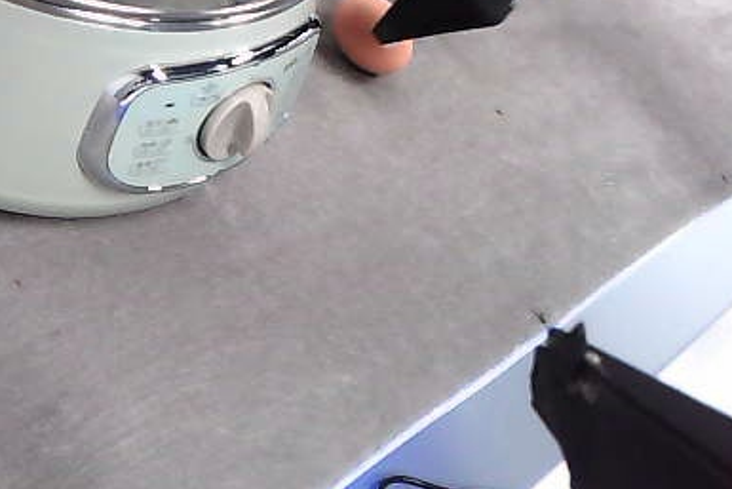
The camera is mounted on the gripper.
<question>How wide is the knob at 238,124 from the gripper's point of view (metres)? Number only.</question>
<answer>0.04</answer>
<question>Please tell me the depth of the knob at 238,124 as seen from the camera. Give it in metres. Number only.</question>
<answer>0.36</answer>
